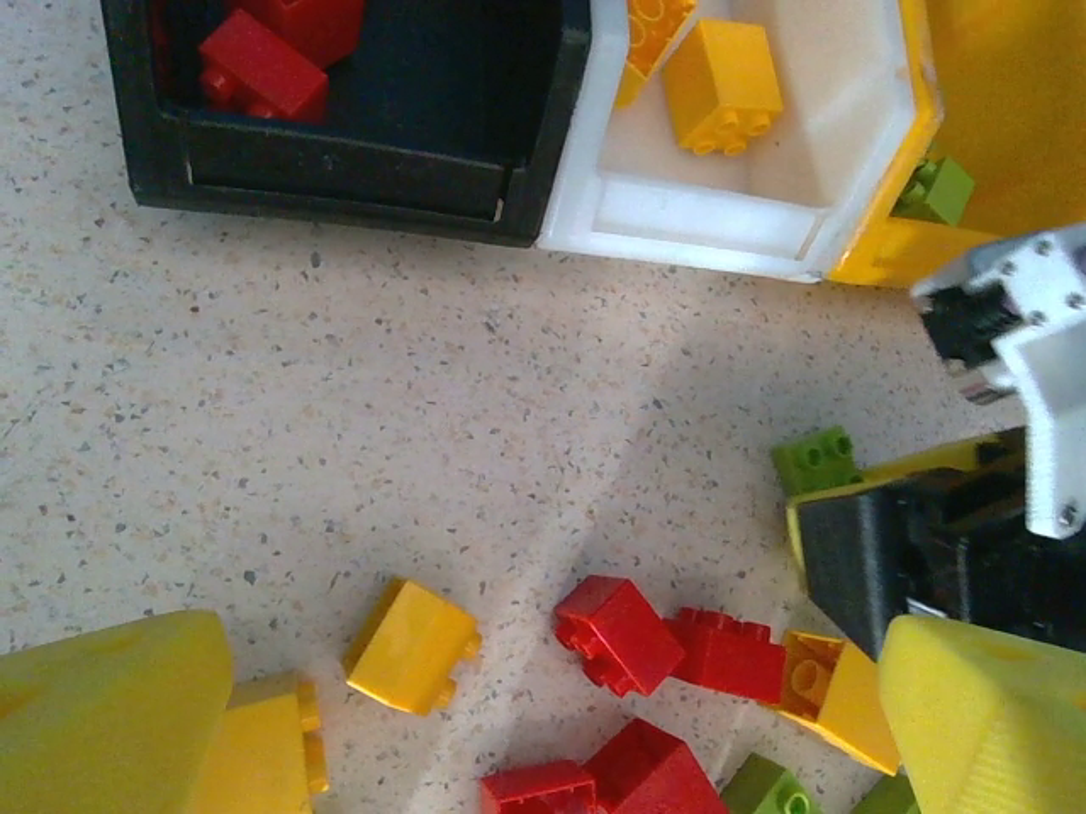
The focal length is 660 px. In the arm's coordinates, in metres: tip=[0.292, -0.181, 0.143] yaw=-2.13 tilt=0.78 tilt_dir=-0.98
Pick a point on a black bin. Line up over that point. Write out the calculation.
Black bin: at (338, 170)
Spot straight below the gripper: (417, 602)
Error right in the image ≈ -0.031 m
Error up in the image ≈ 0.123 m
Image right, in the arm's axes = (cos(yaw), sin(yaw)) = (cos(-2.13), sin(-2.13)) = (-0.531, -0.848)
Image up, in the arm's axes = (-sin(yaw), cos(yaw)) = (0.848, -0.531)
Move = error right * image right + error up * image up = -0.031 * (-0.531, -0.848) + 0.123 * (0.848, -0.531) = (0.121, -0.039) m
Target = tip + move = (0.292, -0.181) + (0.121, -0.039) = (0.413, -0.220) m
Length of the move = sqrt(0.121^2 + (-0.039)^2) = 0.127 m
Lined up before moving (within 0.02 m)? 0.127 >= 0.02, so no
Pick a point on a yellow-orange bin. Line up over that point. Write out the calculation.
Yellow-orange bin: at (1002, 83)
Spot straight below the gripper: (417, 602)
Error right in the image ≈ 0.263 m
Error up in the image ≈ 0.233 m
Image right, in the arm's axes = (cos(yaw), sin(yaw)) = (cos(-2.13), sin(-2.13)) = (-0.531, -0.848)
Image up, in the arm's axes = (-sin(yaw), cos(yaw)) = (0.848, -0.531)
Move = error right * image right + error up * image up = 0.263 * (-0.531, -0.848) + 0.233 * (0.848, -0.531) = (0.058, -0.347) m
Target = tip + move = (0.292, -0.181) + (0.058, -0.347) = (0.350, -0.528) m
Length of the move = sqrt(0.058^2 + (-0.347)^2) = 0.352 m
Lined up before moving (within 0.02 m)? 0.352 >= 0.02, so no
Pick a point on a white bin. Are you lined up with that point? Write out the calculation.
White bin: at (679, 212)
Spot straight below the gripper: (417, 602)
Error right in the image ≈ 0.082 m
Error up in the image ≈ 0.129 m
Image right, in the arm's axes = (cos(yaw), sin(yaw)) = (cos(-2.13), sin(-2.13)) = (-0.531, -0.848)
Image up, in the arm's axes = (-sin(yaw), cos(yaw)) = (0.848, -0.531)
Move = error right * image right + error up * image up = 0.082 * (-0.531, -0.848) + 0.129 * (0.848, -0.531) = (0.066, -0.138) m
Target = tip + move = (0.292, -0.181) + (0.066, -0.138) = (0.358, -0.319) m
Length of the move = sqrt(0.066^2 + (-0.138)^2) = 0.153 m
Lined up (within 0.02 m)? 0.153 >= 0.02, so no
